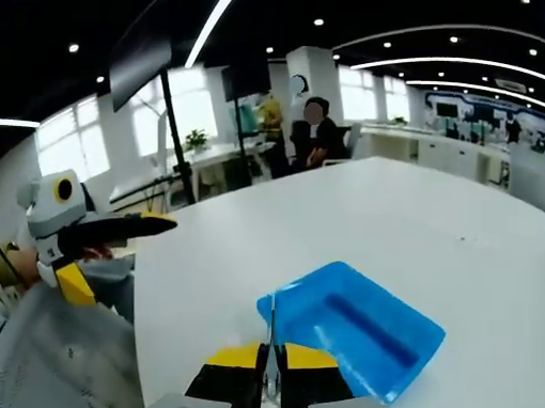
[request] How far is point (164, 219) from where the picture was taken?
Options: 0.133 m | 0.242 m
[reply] 0.242 m
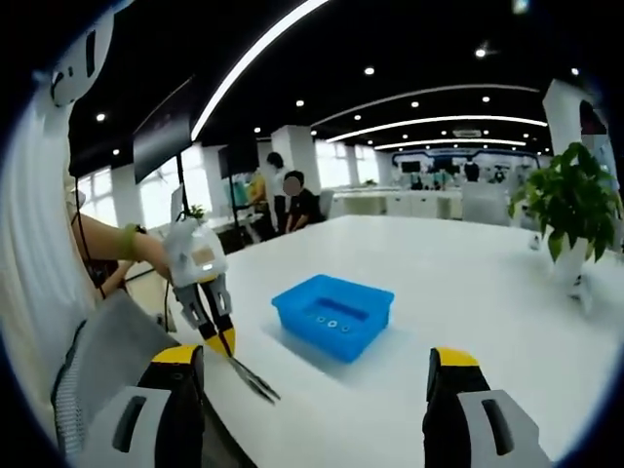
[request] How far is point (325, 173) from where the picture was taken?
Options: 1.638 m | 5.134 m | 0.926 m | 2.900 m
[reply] 5.134 m
